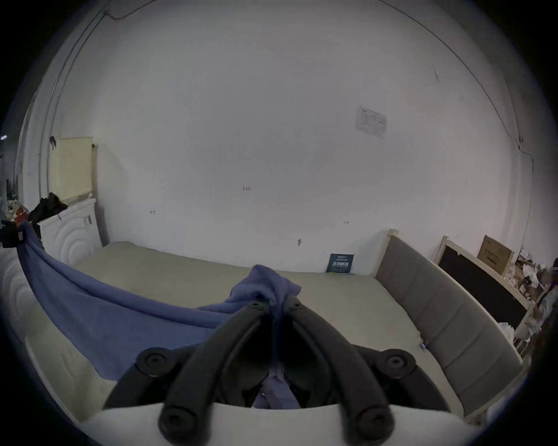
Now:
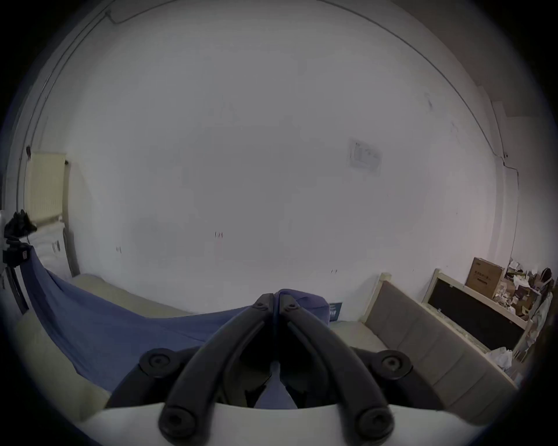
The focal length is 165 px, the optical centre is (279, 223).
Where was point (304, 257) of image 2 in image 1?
[318, 208]
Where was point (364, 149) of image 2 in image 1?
[370, 114]
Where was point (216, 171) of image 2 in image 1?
[240, 137]
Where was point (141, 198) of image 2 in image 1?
[173, 165]
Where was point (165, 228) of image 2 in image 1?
[196, 188]
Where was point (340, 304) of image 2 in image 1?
[352, 256]
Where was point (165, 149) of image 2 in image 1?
[193, 122]
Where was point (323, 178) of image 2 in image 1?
[333, 139]
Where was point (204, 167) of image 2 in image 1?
[230, 134]
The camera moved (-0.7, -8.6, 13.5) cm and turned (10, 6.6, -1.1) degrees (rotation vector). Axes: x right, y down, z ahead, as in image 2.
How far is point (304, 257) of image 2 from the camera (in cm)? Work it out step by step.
Match in image 1: (318, 208)
Lens distortion: small
With the camera's turn undone = (318, 208) rotated by (-10, -6.6, 1.1) degrees = (298, 237)
Disparity in y = 237 - 257 = -20 px
Pixels from centre = 237 - 223 = 14 px
Depth = (focal length × move down - pixels from centre × move ahead) / disparity = (165 × (-8.6) - 14 × 13.5) / (-20) = (-1419 - 189) / (-20) = -1608 / (-20) = 80.4 cm
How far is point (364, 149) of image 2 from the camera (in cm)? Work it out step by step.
Match in image 1: (370, 114)
Lens distortion: too large to triangulate
Depth by eye ≈ 76.1 cm
